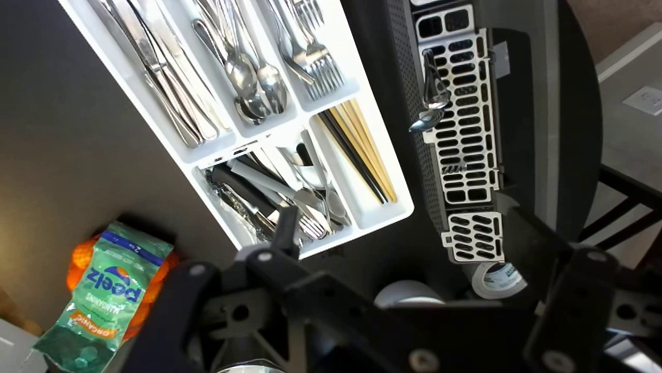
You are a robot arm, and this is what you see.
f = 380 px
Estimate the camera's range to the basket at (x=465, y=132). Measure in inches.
17.5 inches
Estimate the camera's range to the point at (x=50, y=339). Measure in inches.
21.5 inches
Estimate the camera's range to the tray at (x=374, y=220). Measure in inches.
24.7 inches
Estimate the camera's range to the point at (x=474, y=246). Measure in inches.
21.1 inches
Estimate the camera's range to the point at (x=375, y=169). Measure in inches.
23.7 inches
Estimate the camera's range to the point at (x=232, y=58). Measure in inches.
19.6 inches
